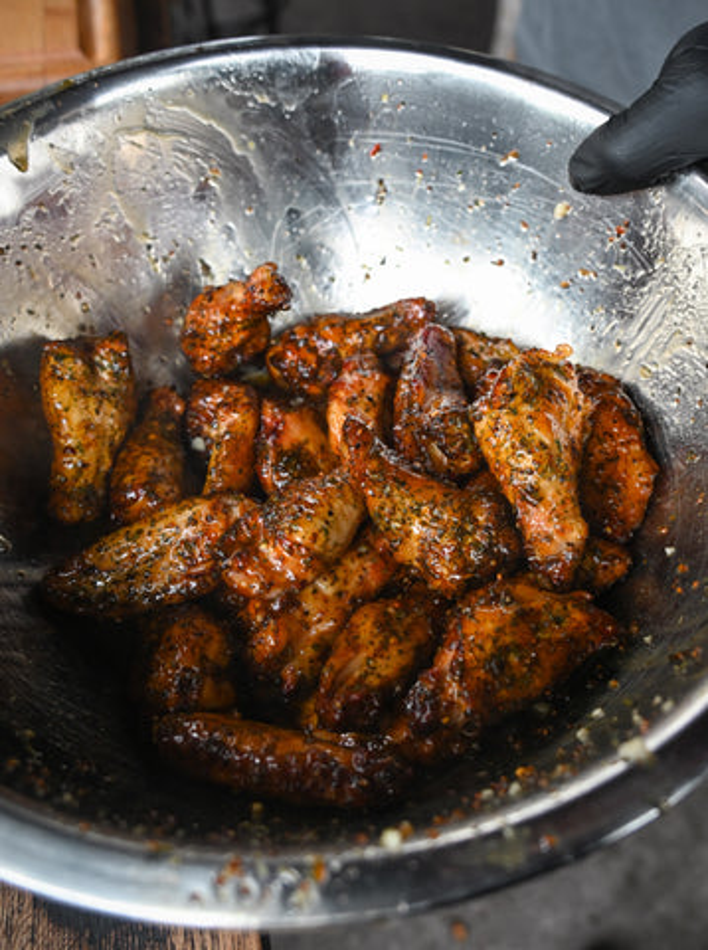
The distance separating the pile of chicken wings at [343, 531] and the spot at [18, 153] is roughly 8 inches.
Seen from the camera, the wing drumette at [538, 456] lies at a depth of 16 inches.
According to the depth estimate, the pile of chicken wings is 17 inches from the camera.
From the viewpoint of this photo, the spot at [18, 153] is 17 inches away.
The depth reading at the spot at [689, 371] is 17 inches.
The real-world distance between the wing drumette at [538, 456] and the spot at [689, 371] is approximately 3 inches.
